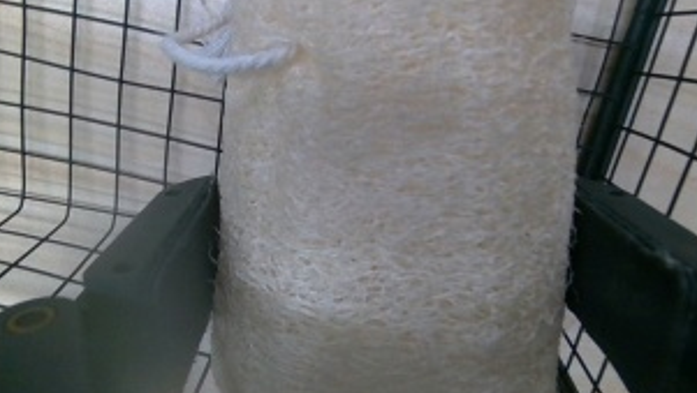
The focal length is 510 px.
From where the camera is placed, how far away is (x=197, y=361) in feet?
0.510

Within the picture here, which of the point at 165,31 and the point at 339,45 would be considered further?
the point at 165,31

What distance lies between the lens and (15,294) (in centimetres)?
15.2

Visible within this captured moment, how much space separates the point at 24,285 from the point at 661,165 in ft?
0.596

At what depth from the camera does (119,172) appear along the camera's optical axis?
137mm

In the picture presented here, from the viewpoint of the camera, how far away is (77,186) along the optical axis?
0.139 m

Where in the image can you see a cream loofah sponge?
(397, 202)

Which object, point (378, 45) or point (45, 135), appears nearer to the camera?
point (378, 45)

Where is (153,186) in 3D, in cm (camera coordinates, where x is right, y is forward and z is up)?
(-5.4, 13.8, 0.3)

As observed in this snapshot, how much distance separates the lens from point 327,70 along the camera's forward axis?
65 millimetres

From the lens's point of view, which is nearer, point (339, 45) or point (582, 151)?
point (339, 45)

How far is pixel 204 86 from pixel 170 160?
0.023m

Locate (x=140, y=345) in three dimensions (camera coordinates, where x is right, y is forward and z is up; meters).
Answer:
(-0.027, 0.066, -0.019)

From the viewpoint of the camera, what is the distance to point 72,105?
13.2 centimetres

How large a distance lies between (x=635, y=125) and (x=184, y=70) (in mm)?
114

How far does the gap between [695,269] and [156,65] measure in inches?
4.74

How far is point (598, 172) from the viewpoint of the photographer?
0.424 ft

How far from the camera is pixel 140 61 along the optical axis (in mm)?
127
